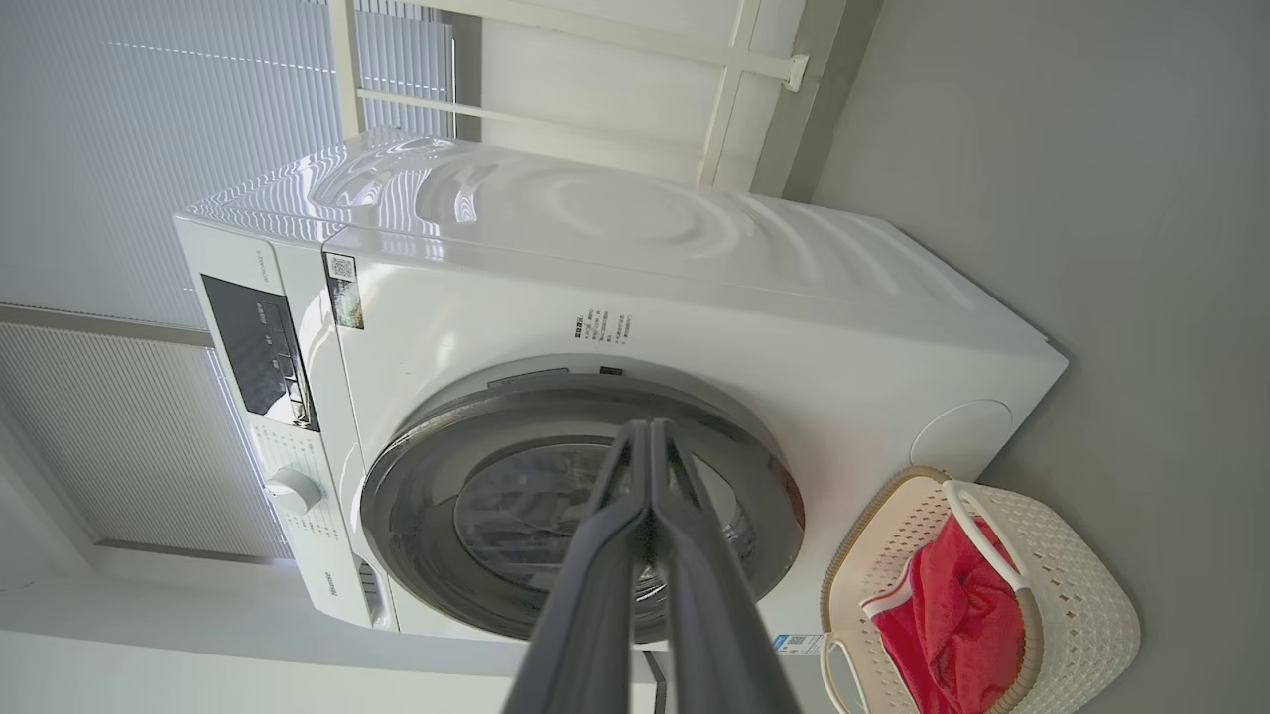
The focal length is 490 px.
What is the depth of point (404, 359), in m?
0.439
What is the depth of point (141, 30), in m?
1.038
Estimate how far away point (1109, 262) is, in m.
0.451
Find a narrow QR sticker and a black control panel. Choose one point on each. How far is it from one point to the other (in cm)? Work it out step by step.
Narrow QR sticker: pixel (342, 288), depth ≈ 40.3 cm
Black control panel: pixel (259, 342), depth ≈ 44.7 cm
Difference in the image plane ≈ 11.4 cm
Depth difference = 44.7 − 40.3 = 4.4 cm
Straight-line distance = √(difference in the image plane² + depth difference²) = √(11.4² + 4.4²) = 12.2 cm
